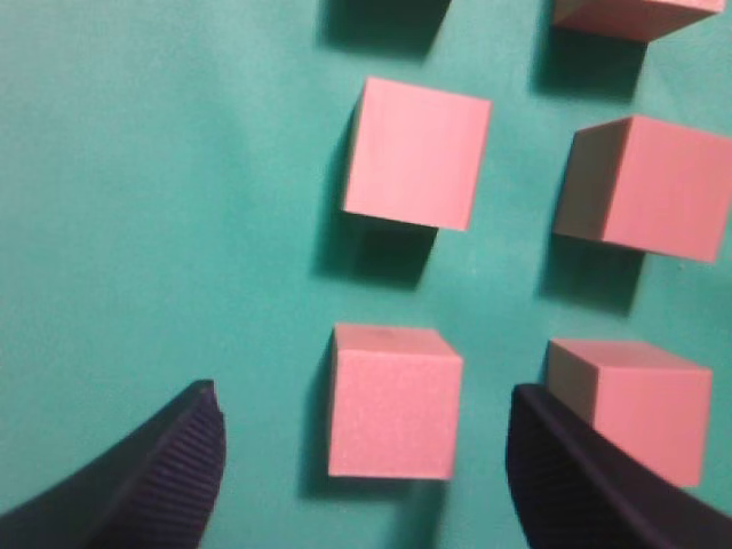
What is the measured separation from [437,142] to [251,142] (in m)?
0.054

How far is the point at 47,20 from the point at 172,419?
0.110 meters

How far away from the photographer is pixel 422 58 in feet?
0.503

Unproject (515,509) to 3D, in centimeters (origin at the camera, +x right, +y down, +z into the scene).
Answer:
(2.1, 3.6, 8.0)

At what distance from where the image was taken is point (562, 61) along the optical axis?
157 millimetres

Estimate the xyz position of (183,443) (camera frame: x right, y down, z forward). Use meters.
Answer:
(-0.031, 0.031, 0.094)

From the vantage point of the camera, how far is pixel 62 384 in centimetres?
15.3

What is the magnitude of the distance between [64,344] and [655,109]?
17.6 cm

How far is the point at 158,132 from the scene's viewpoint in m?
0.149

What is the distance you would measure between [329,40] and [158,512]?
12.1cm

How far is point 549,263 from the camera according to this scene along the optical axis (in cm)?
16.2

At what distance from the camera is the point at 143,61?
14.7 centimetres

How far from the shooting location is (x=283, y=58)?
0.150 metres

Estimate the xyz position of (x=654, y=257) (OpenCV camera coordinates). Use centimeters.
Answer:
(8.4, 0.1, 16.5)

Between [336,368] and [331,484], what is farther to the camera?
[331,484]

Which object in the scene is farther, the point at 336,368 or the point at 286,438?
the point at 286,438

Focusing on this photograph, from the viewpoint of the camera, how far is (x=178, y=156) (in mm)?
150

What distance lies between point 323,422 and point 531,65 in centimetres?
11.6

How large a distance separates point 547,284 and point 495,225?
23mm

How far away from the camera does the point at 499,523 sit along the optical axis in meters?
0.088
